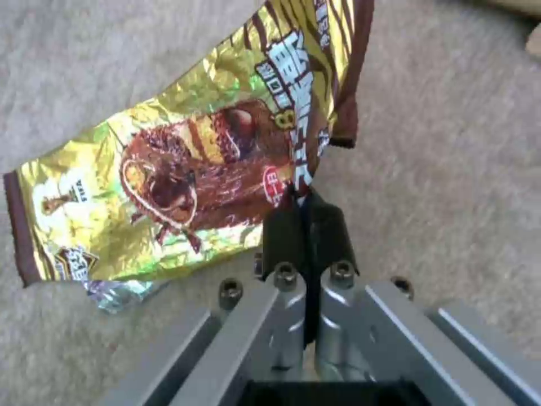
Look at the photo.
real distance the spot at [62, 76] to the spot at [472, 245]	9.6 inches
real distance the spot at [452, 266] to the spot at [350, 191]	2.4 inches
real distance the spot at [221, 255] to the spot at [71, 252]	3.1 inches
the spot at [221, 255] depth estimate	5.7 inches
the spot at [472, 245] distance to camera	5.6 inches
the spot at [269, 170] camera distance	5.7 inches
